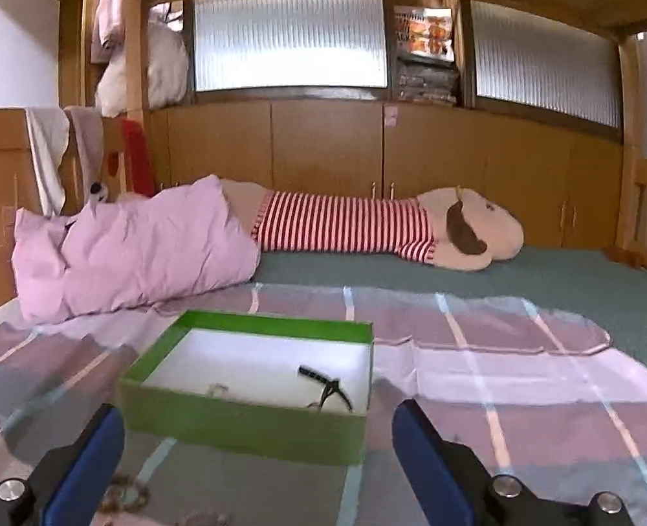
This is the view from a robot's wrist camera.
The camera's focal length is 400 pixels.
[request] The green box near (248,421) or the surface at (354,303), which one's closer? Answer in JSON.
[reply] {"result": "green box near (248,421)"}
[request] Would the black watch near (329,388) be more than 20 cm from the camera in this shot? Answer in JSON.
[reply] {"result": true}
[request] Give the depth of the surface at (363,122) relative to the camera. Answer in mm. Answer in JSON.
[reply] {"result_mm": 1304}
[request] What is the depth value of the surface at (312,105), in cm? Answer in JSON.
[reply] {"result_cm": 129.4}
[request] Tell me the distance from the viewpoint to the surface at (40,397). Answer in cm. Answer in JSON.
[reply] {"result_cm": 41.0}
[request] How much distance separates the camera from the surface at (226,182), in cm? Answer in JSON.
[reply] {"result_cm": 121.3}
